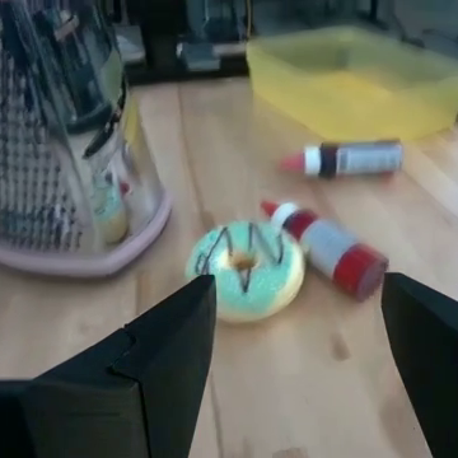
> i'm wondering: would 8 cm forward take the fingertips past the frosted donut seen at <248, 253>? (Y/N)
N
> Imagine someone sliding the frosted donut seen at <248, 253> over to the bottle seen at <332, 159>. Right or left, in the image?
right
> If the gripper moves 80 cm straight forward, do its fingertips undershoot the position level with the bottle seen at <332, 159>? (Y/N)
N
